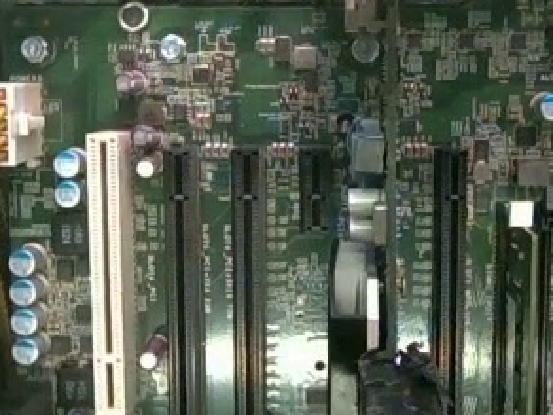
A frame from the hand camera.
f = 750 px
Let me know the depth of the spot at pixel (307, 254). Measure in centimetres. 23.3 cm
What's the camera depth reading for the spot at pixel (245, 345)? Measure in centimetres. 23.9 cm
distance camera the spot at pixel (21, 207)
Measure in centimetres. 23.7 cm
Quick one: depth of the spot at pixel (108, 209)? Measure in centimetres. 22.5 cm
Camera-to-spot at pixel (298, 74) range? Measure in centimetres. 22.5 cm
